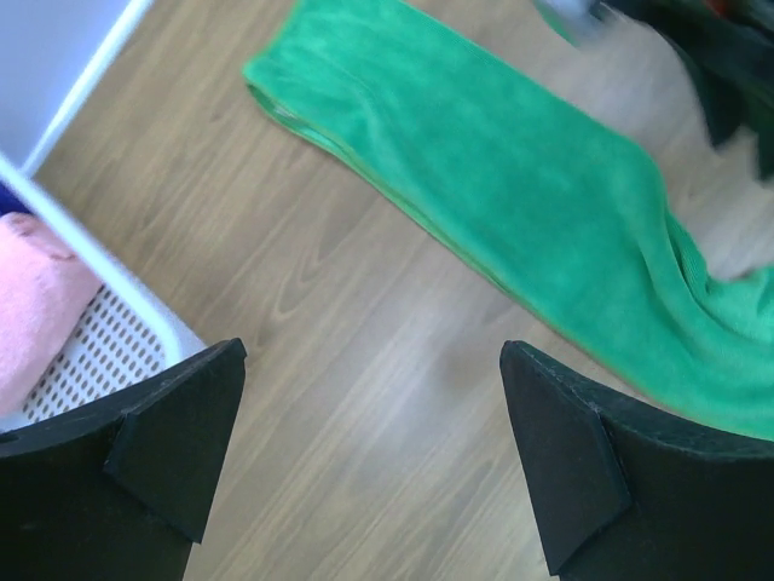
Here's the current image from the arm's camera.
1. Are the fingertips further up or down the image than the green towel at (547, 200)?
down
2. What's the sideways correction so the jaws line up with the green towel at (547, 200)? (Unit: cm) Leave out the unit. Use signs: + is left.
-12.8
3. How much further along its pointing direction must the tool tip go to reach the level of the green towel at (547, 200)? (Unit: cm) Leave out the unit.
20.7
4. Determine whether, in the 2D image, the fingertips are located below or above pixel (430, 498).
above
